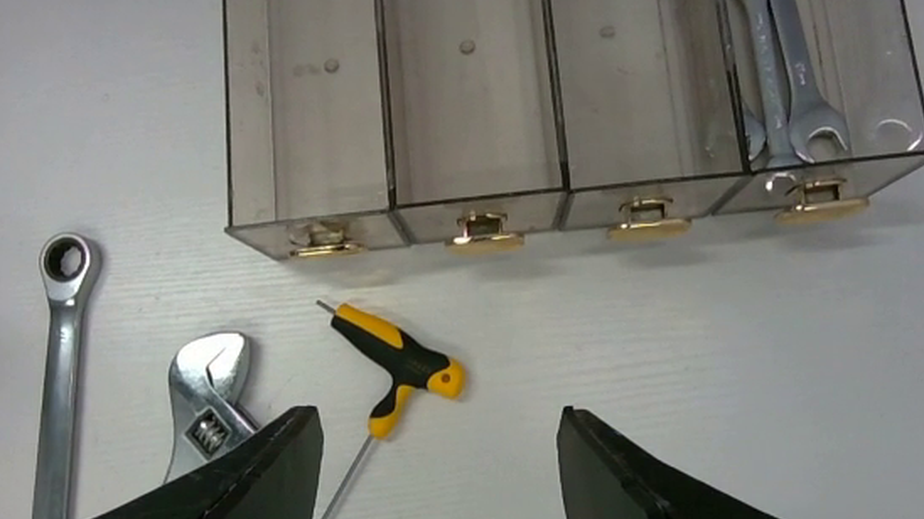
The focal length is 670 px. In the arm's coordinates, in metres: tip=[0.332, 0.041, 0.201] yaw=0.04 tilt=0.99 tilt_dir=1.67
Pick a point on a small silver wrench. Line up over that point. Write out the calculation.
Small silver wrench: pixel (68, 256)
Spot straight below the gripper: (479, 419)
Gap right in the picture ≈ -0.236 m
Gap up in the picture ≈ 0.095 m
Picture right, in the arm's axes = (cos(yaw), sin(yaw)) = (cos(0.04), sin(0.04)) = (0.999, 0.040)
Picture up, in the arm's axes = (-sin(yaw), cos(yaw)) = (-0.040, 0.999)
Move = gap right × picture right + gap up × picture up = -0.236 × (0.999, 0.040) + 0.095 × (-0.040, 0.999) = (-0.240, 0.085) m
New position = tip + move = (0.332, 0.041) + (-0.240, 0.085) = (0.092, 0.126) m
Distance to move = √((-0.240)² + 0.085²) = 0.255 m
Already lined up (within 0.02 m)? 0.255 ≥ 0.02, so no
